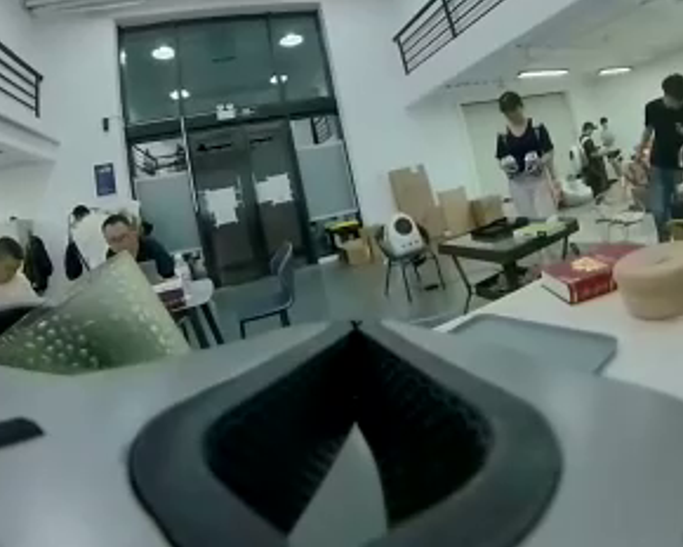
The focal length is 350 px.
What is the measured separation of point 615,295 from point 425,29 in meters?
5.419

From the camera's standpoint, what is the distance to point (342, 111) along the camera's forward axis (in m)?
5.325

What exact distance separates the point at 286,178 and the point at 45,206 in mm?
3699

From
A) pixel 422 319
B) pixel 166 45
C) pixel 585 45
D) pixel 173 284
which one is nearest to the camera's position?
pixel 173 284

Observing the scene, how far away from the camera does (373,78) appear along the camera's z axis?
5.342 m

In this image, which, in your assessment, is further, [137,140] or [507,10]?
[137,140]

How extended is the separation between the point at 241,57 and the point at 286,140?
5.303 ft

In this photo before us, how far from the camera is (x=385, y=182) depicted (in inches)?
224.60

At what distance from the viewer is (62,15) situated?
380.6 centimetres

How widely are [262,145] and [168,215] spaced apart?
1.842m

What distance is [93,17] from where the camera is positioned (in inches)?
156.68

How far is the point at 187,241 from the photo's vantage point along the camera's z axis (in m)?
5.318

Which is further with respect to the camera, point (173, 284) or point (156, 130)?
point (156, 130)

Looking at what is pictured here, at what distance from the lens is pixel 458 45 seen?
12.819 feet

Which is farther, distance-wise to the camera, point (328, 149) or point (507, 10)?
point (328, 149)

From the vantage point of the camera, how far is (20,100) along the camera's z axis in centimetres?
355.4

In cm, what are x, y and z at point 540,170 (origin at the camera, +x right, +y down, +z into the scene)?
(168.5, -78.1, 268.5)

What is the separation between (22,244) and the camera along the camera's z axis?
399.5 centimetres

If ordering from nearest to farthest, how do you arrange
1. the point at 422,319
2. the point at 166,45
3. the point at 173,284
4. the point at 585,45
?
the point at 173,284
the point at 422,319
the point at 585,45
the point at 166,45

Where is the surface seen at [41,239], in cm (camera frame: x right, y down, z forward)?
(-426.6, -20.5, 433.9)

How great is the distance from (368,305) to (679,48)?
628.1cm

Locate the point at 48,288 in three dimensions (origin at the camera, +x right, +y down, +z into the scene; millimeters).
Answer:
(-4159, 479, 4489)

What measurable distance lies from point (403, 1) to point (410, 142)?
2.510 metres
